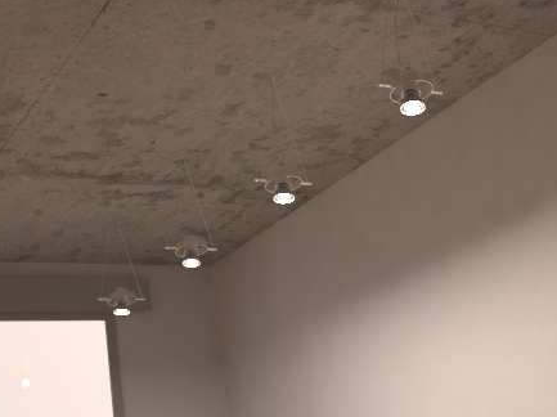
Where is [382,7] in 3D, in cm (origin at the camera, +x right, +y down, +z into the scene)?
(34, -65, 377)

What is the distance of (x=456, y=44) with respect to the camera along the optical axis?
409 cm

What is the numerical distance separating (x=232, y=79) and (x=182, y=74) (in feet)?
0.62

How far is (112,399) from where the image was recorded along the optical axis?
6.08 metres

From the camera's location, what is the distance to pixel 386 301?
498cm

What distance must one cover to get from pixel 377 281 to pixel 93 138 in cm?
138

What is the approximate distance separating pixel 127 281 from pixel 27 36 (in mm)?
2718

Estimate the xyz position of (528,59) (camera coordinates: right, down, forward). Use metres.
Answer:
(0.93, -0.55, 4.22)

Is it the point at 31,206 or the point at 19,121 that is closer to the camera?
the point at 19,121

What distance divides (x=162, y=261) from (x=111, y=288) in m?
0.34

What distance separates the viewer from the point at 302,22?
12.5 ft

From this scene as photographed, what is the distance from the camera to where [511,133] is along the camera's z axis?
428cm

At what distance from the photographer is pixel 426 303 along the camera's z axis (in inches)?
186

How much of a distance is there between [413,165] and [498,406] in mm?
1141

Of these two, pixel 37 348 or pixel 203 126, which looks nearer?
pixel 203 126

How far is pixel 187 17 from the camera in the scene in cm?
371

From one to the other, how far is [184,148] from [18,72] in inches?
38.1

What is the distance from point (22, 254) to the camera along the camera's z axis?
598 cm

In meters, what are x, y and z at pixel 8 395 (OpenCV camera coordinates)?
(-1.35, 0.95, 5.84)

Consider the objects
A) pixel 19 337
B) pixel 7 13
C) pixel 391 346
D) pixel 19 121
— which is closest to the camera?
pixel 7 13

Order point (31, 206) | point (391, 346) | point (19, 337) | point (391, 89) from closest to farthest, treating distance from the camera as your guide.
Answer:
point (391, 89), point (391, 346), point (31, 206), point (19, 337)

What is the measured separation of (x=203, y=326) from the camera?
21.2 ft

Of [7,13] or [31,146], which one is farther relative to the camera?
[31,146]
